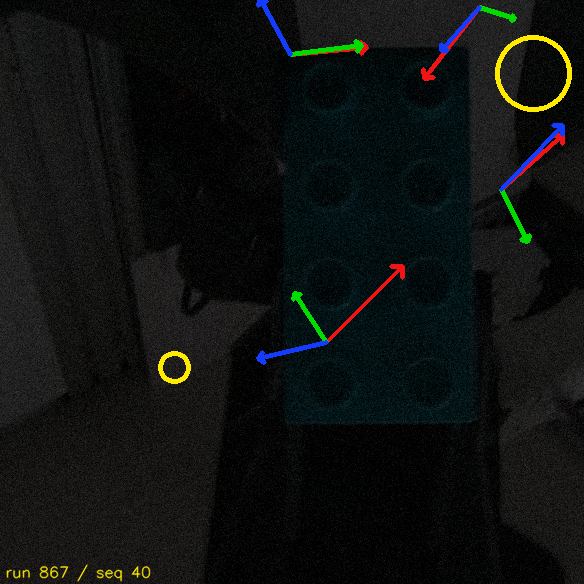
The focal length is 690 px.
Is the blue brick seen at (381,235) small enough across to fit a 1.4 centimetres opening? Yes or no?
no

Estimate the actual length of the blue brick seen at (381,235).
6.1 centimetres

